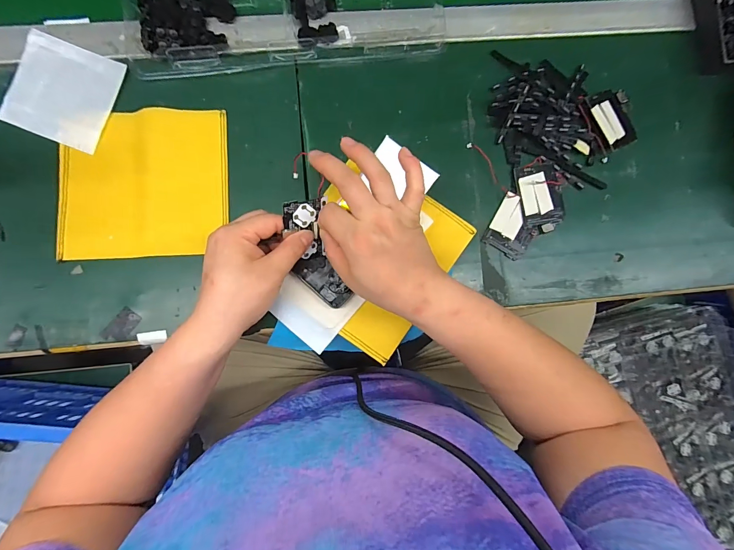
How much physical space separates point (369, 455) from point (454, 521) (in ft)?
0.24

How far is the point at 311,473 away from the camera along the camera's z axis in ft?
0.80

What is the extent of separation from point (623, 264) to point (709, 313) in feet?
1.39

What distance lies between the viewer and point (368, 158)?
27.7cm

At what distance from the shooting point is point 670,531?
7.95 inches

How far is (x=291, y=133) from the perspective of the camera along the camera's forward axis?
36.2 centimetres

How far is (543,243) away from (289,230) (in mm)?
266

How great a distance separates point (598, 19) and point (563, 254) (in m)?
0.29

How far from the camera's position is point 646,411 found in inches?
23.41

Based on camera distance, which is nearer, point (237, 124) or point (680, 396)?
point (237, 124)

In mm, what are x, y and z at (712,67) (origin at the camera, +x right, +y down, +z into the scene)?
(387, -232, 381)

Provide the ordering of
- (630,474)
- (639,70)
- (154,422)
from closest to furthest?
(630,474)
(154,422)
(639,70)

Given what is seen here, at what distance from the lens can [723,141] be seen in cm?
40.0

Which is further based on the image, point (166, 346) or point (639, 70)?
point (639, 70)

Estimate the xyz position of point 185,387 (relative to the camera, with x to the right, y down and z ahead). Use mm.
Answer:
(-147, 91, 277)

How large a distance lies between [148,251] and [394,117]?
0.29m

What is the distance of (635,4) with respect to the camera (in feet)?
1.35

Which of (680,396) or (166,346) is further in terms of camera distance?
(680,396)

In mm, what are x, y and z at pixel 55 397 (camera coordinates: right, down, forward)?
(-437, 172, 478)

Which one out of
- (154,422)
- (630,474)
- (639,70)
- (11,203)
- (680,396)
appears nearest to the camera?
(630,474)

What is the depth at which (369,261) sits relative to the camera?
27.2 cm

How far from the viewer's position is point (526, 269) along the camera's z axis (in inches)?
14.39

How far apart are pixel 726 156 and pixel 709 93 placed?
0.08 meters
